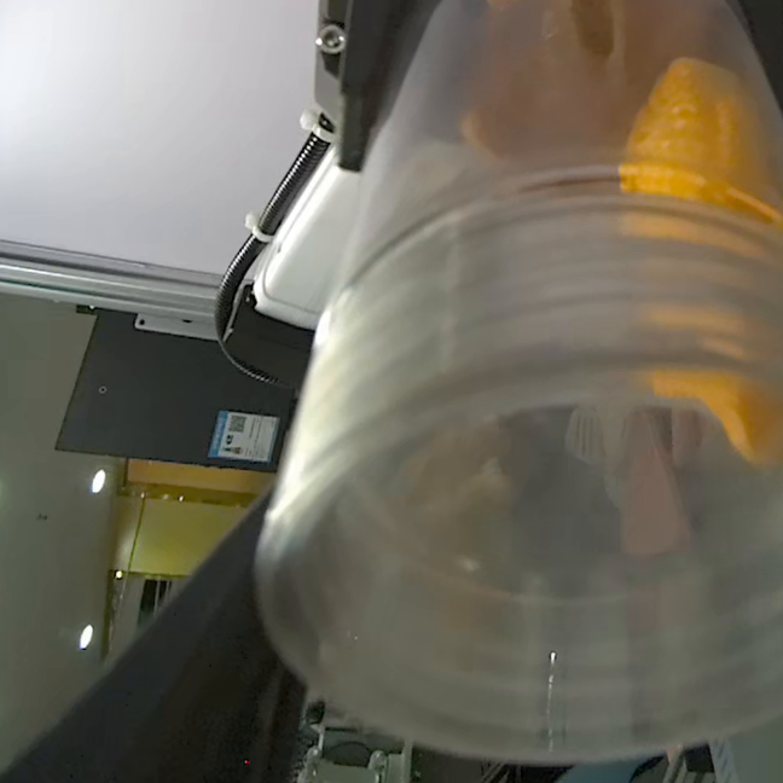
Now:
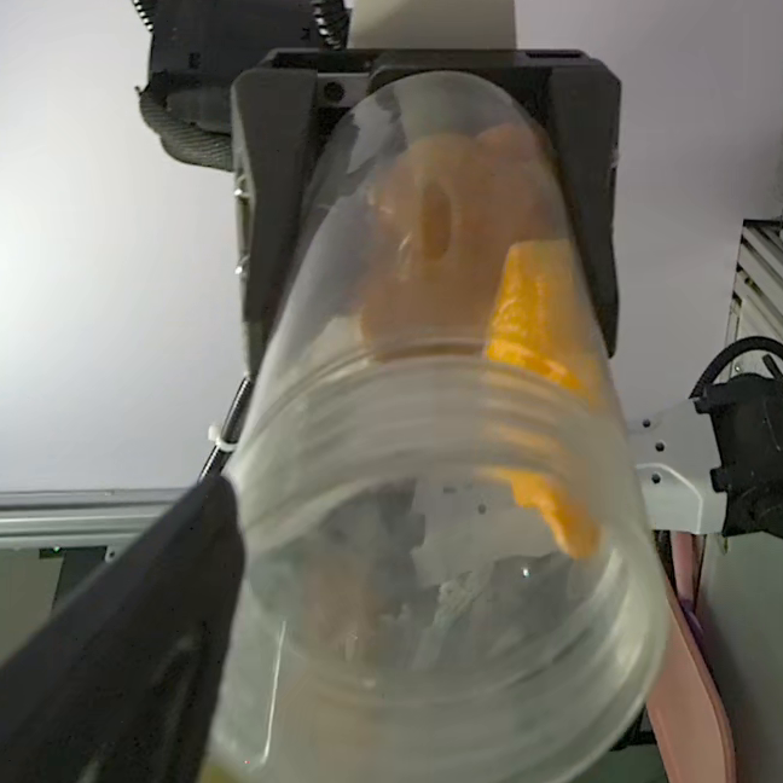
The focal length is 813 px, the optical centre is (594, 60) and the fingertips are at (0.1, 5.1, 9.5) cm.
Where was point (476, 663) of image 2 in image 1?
[635, 559]
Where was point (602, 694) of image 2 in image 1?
out of view
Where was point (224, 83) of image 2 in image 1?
out of view
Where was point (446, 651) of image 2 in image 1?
[595, 539]
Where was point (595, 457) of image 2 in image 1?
out of view
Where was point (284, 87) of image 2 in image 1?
out of view
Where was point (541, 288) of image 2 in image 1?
[725, 116]
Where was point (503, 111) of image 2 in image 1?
out of view
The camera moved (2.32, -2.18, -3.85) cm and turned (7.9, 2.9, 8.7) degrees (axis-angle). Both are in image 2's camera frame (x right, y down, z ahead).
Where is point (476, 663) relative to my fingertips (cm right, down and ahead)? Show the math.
Same point in image 1: (635, 559)
Lens distortion: small
Without the rotation = (635, 559) rotated by (-7.9, -2.9, -8.7) degrees = (687, 715)
Shift in x = 687 - 476 = 211 px
Pixels from centre = 687 - 594 = 93 px
Depth = (focal length * move right - pixels from centre * move ahead) / shift = (813 * 2.32 - 93 * (-3.85)) / 211 = (1886.16 - (-358.05)) / 211 = 2244.21 / 211 = 10.6 cm
Right of the camera ≈ -1.6 cm
Down from the camera ≈ 7.3 cm
Offset = (right, down, depth) - fingertips = (-1.6, 7.3, 10.6) - (0.1, 5.1, 9.5) = (-1.7, 2.2, 1.1) cm
If I closed now, would that point be between the fingertips? no
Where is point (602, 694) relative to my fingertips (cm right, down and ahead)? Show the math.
Same point in image 1: out of view, so can't triangulate
Estimated depth ≈ 11.0 cm
Right of the camera ≈ 0.1 cm
Down from the camera ≈ 8.0 cm
Offset = (right, down, depth) - fingertips = (0.1, 8.0, 11.0) - (0.1, 5.1, 9.5) = (0.0, 2.9, 1.5) cm
If I closed now, would that point be between the fingertips? no
